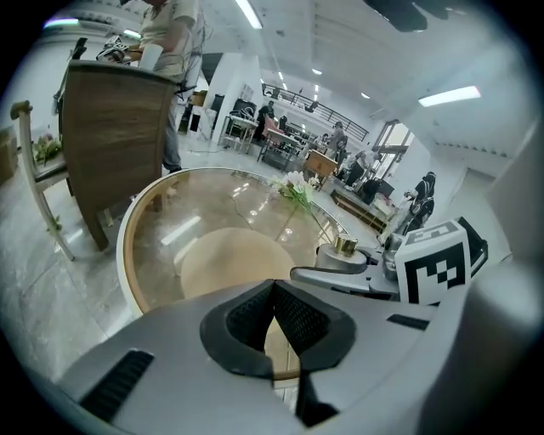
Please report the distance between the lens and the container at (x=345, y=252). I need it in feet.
0.5 feet.
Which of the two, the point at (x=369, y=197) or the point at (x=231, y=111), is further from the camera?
The point at (x=369, y=197).
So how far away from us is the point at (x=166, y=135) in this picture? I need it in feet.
2.2 feet.
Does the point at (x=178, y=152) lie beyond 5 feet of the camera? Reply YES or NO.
NO.
